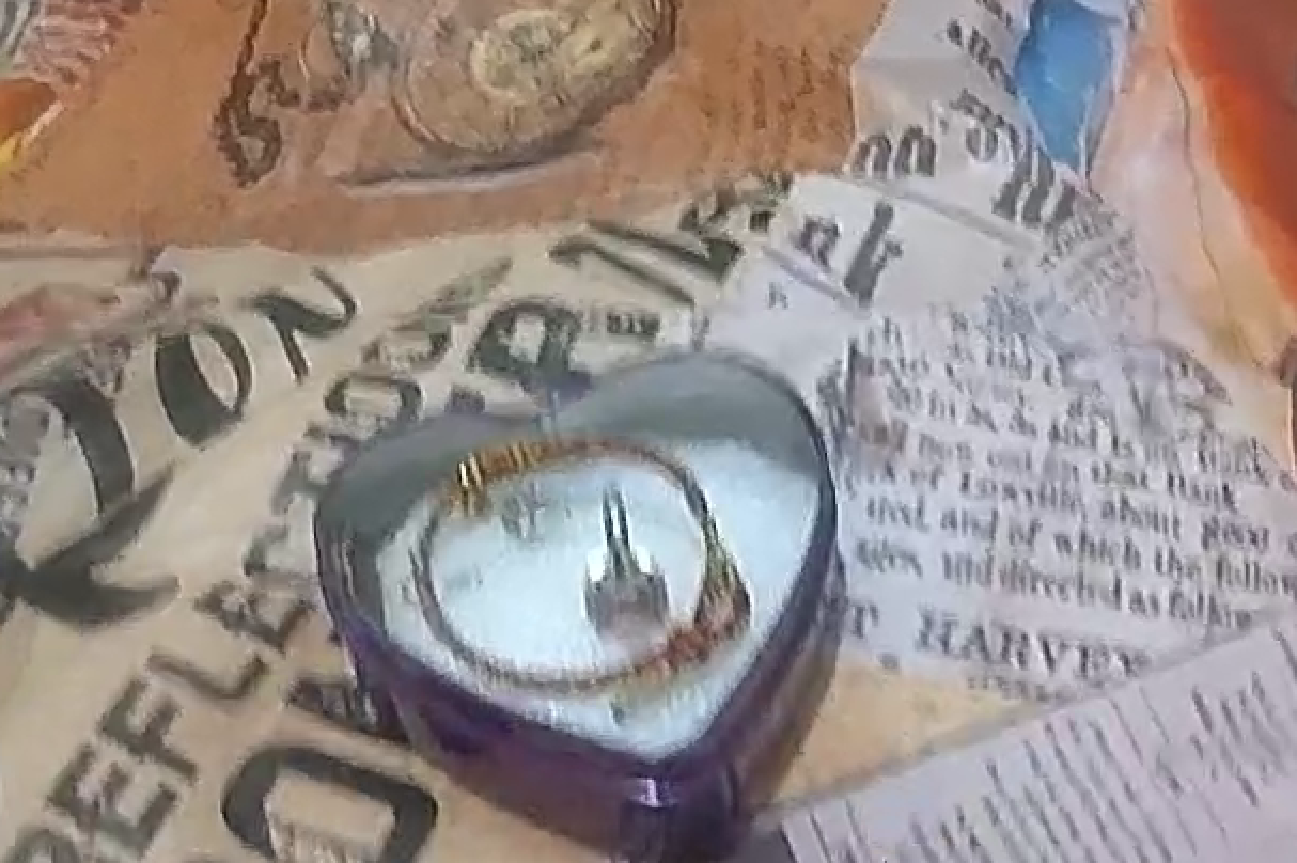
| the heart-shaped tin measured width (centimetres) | 9.0 |
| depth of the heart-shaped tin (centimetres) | 25.0 |
